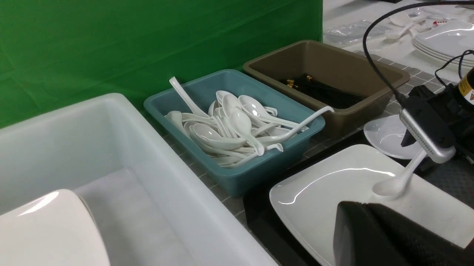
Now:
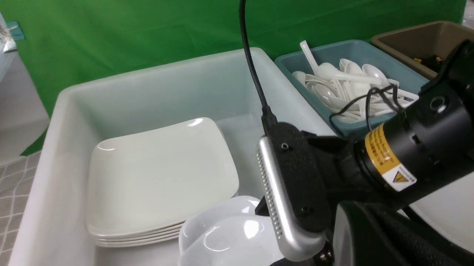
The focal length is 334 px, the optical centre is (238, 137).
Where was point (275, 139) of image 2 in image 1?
moved
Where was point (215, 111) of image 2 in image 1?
[79, 175]
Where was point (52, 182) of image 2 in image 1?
out of view
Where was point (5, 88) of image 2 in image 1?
out of view
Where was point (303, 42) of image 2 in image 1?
[173, 78]
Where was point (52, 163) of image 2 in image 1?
out of view
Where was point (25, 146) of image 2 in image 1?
out of view
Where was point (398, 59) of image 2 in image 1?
[271, 85]
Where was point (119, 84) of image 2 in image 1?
out of view
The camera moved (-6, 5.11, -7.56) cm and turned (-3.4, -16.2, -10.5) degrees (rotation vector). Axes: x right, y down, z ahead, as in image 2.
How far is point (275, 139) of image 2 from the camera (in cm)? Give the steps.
In image 1: it moved, so can't triangulate
Estimated depth ~ 22.3 cm
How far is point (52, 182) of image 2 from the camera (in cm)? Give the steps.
In image 1: out of view, so can't triangulate
Estimated depth ~ 45.6 cm
